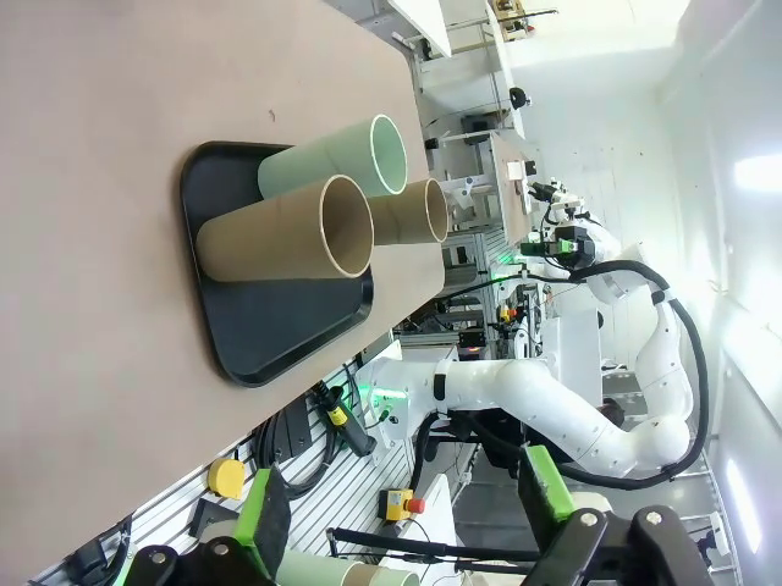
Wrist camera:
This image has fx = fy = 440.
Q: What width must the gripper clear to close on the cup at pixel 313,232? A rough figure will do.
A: 0.07 m
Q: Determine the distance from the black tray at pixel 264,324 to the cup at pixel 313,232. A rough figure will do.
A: 0.20 m
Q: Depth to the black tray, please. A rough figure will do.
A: 0.49 m
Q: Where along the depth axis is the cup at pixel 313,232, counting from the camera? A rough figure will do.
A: 0.32 m
